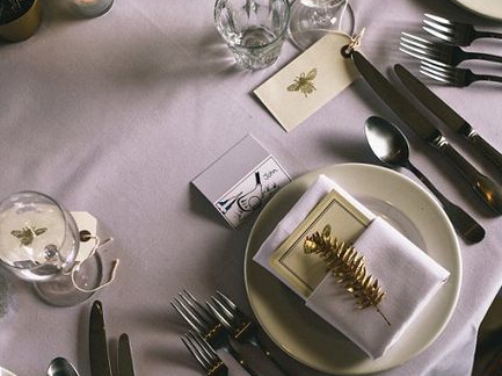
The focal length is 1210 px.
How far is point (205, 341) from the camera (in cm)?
127.4
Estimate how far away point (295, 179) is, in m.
1.304
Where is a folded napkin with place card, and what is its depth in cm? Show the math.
Pixel: (377, 254)
Edges: (286, 215), (416, 317)
Span in the image = √((416 - 286)² + (317 - 215)²) = 165 px
True span ≈ 16.7 cm
Depth = focal length · true span / span in the image = 1210 · 16.7 / 165 = 122.5 cm
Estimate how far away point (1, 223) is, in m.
1.319
